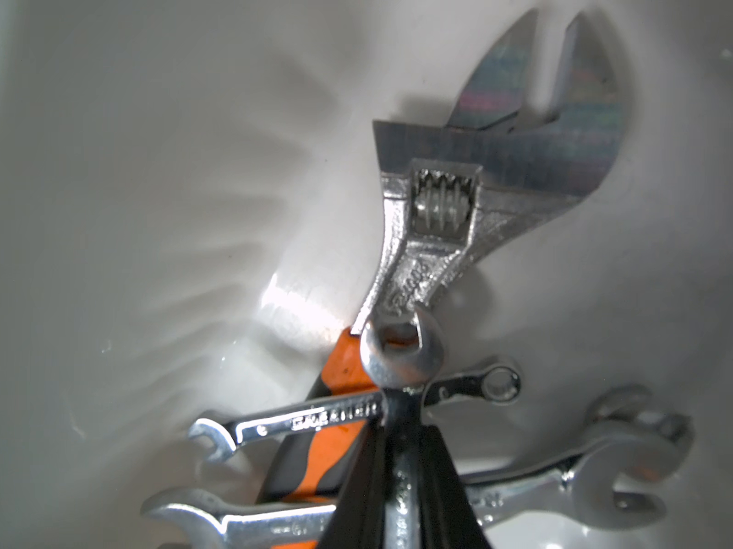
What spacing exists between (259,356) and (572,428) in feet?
0.35

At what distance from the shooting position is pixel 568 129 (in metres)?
0.07

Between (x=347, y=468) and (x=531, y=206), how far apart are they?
0.293ft

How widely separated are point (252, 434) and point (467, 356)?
77mm

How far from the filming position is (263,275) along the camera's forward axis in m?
0.10

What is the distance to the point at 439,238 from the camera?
0.252ft

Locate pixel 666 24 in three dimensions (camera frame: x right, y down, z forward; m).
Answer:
(0.069, -0.054, 0.066)

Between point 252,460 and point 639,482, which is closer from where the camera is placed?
point 639,482

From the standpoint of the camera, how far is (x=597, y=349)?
86mm

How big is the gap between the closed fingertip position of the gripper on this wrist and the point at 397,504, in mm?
17

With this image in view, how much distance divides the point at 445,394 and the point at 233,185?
0.290ft

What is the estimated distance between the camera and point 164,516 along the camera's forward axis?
0.11 m

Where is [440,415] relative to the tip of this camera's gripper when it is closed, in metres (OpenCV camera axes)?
(0.018, -0.005, 0.008)

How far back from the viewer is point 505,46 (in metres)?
0.07

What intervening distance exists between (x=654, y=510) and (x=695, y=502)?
16mm

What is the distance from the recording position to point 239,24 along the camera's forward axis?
3.30 inches

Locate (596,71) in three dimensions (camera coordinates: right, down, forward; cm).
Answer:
(5.3, -4.4, 6.7)

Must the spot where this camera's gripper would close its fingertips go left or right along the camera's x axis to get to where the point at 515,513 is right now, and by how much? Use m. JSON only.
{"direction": "right", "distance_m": 0.039}

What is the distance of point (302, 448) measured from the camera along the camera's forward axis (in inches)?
4.00

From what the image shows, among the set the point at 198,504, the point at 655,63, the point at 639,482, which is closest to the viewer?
the point at 655,63

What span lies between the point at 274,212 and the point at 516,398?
0.302ft

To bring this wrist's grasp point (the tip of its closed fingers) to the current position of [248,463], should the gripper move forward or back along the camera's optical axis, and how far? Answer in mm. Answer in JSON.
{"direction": "forward", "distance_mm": 28}

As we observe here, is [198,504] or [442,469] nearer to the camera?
[442,469]

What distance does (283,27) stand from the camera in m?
0.08

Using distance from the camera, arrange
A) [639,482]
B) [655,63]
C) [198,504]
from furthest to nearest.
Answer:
[198,504]
[639,482]
[655,63]

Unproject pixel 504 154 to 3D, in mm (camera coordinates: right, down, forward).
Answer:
(33, -26, 70)

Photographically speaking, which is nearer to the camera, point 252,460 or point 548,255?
point 548,255
